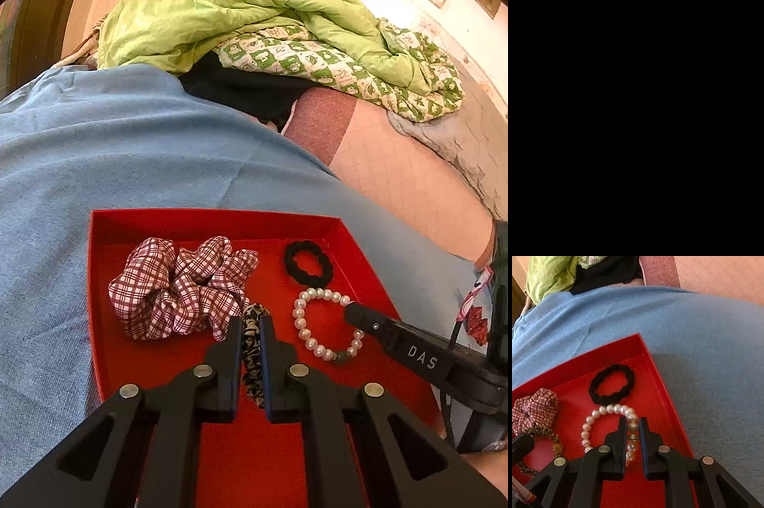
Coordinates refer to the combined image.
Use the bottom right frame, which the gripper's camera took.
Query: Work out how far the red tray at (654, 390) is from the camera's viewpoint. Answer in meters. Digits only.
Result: 0.158
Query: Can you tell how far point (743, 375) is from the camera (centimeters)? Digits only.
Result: 14.2
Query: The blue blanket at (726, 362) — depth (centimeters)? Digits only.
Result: 15.8
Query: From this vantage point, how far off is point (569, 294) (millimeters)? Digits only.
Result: 354
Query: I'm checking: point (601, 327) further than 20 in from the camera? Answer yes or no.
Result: no
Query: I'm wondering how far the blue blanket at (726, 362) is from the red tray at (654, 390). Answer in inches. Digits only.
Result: 4.0
